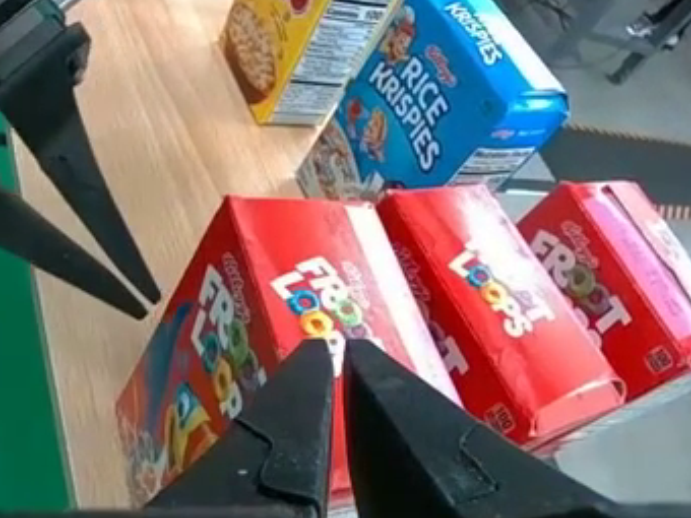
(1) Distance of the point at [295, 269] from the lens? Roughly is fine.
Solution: The camera is 147 mm from the point at [295, 269].
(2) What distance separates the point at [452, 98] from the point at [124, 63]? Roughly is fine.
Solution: Around 181 mm.
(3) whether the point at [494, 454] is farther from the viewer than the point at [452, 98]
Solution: No.
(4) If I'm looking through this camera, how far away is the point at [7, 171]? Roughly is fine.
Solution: Around 439 mm.
